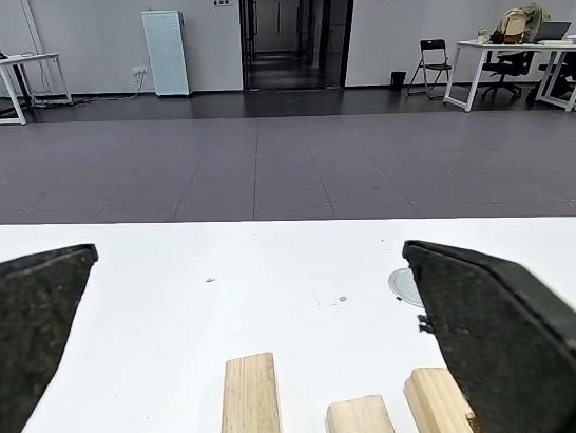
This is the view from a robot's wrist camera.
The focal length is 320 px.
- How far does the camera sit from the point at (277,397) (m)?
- ~0.219 m.
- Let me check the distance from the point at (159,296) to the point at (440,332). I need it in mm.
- ~299 mm.
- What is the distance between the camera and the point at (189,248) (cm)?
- ~39.5 cm.
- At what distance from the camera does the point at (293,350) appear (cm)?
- ~26.6 cm.
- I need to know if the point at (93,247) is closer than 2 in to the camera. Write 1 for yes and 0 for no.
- 0
